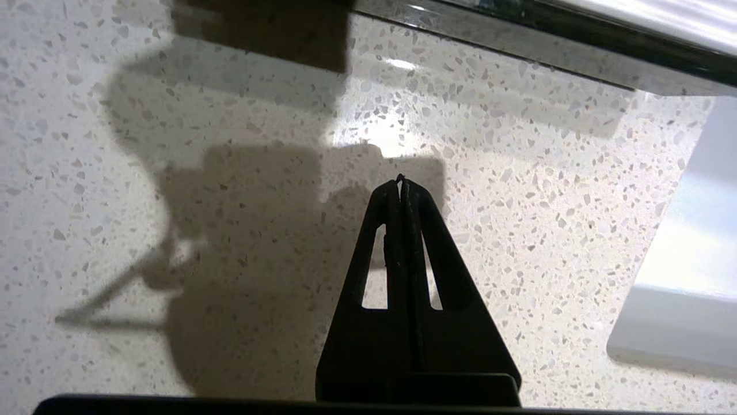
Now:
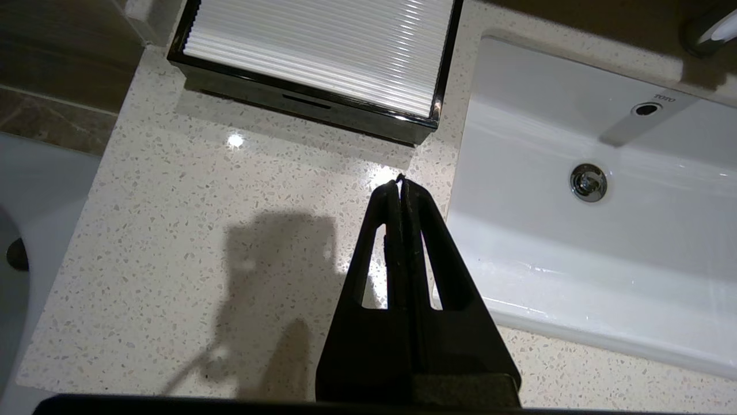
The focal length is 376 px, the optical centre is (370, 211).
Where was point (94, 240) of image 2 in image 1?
[38, 291]
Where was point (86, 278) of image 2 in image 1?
[48, 350]
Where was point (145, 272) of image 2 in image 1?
[146, 337]
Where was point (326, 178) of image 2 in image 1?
[451, 159]
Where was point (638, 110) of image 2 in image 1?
out of view
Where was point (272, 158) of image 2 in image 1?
[344, 121]
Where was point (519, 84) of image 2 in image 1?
out of view
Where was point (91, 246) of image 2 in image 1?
[37, 303]
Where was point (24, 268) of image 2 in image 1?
out of view
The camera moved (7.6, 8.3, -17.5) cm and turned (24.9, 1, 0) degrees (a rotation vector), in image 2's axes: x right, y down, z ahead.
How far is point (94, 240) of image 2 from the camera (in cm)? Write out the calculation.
Match in image 1: (38, 291)
Lens distortion: small
Corrected for the turn = (38, 291) rotated by (-24.9, -1, 0) degrees = (-51, 497)
Disparity in y = 497 - 240 = 257 px
Pixels from centre = 497 - 211 = 286 px
Depth = (focal length * move down - pixels from centre * move ahead) / disparity = (376 * 8.3 - 286 * (-17.5)) / 257 = (3120.8 - (-5005)) / 257 = 8125.8 / 257 = 31.6 cm
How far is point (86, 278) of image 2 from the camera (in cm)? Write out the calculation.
Match in image 1: (48, 350)
Lens distortion: small
Corrected for the turn = (48, 350) rotated by (-24.9, -1, 0) degrees = (-75, 595)
Disparity in y = 595 - 278 = 317 px
Pixels from centre = 595 - 211 = 384 px
Depth = (focal length * move down - pixels from centre * move ahead) / disparity = (376 * 8.3 - 384 * (-17.5)) / 317 = (3120.8 - (-6720)) / 317 = 9840.8 / 317 = 31.0 cm
